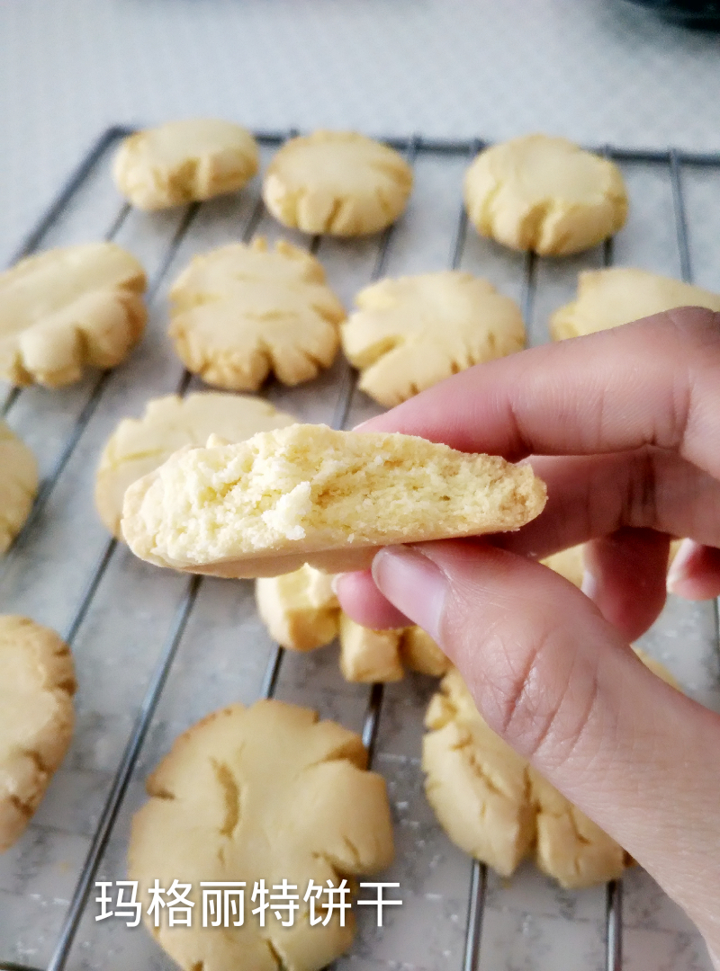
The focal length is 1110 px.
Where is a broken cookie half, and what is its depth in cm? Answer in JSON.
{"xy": [319, 500], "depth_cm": 13.8}
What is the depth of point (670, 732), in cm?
13.4
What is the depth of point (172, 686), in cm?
20.7
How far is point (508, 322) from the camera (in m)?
0.243
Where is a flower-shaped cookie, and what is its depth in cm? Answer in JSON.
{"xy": [508, 797], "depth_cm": 18.3}
